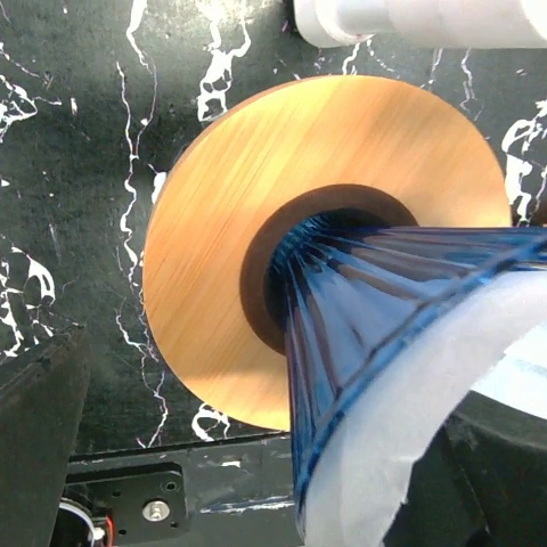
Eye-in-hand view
**Question:** Are my finger tips less than 0.03 meters off from the blue ribbed dripper near <369, 282>?
**Answer:** Nope

